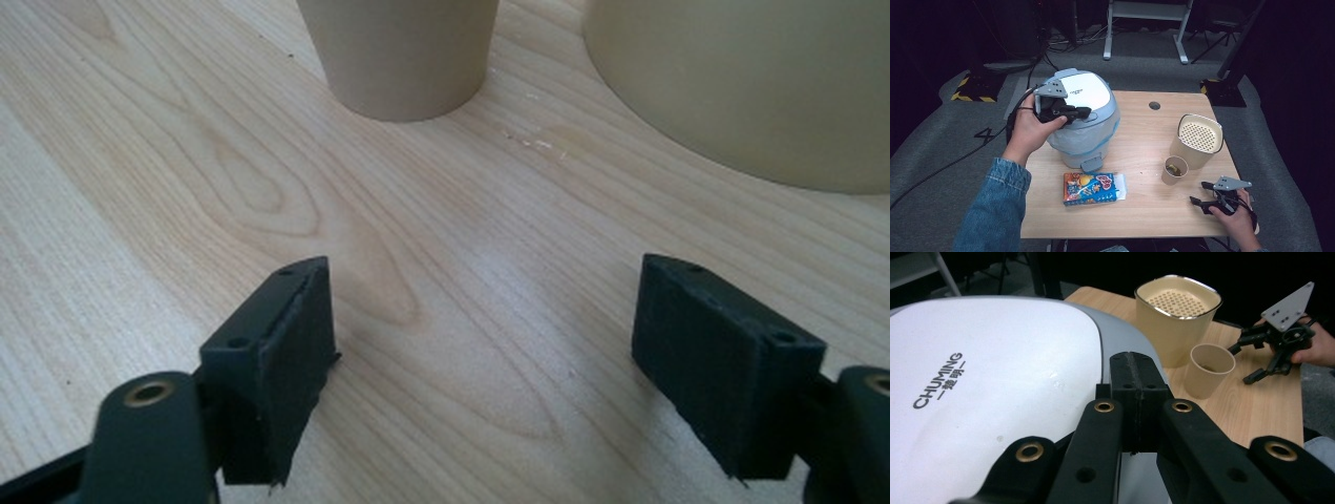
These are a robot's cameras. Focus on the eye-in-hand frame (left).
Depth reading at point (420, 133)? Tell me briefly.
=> The depth is 5.5 inches.
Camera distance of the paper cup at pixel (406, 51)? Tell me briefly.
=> 4.7 inches from the camera.
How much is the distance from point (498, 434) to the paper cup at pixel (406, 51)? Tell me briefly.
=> They're about 3.8 inches apart.
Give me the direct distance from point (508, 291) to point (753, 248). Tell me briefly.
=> About 2.6 inches apart.
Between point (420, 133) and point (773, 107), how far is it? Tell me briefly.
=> About 3.7 inches apart.
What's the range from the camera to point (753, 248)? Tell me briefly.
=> 4.6 inches, roughly.
